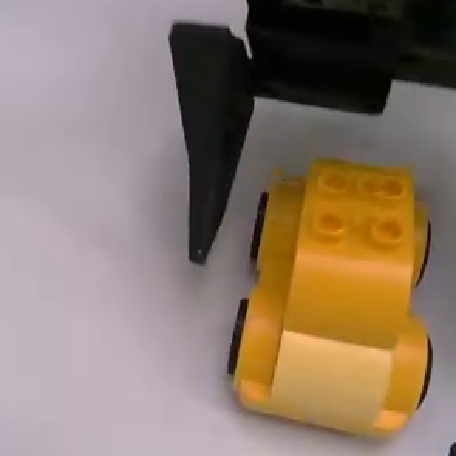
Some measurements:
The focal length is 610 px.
The length of the wheeled yellow taxi is what? Roughly is fine.
3 in
Is the wheeled yellow taxi small enough across to fit a 1 in opening? (Y/N)
N
Tell me how far into the scene the wheeled yellow taxi sits, measured from the camera. Roughly is fine.
7 in
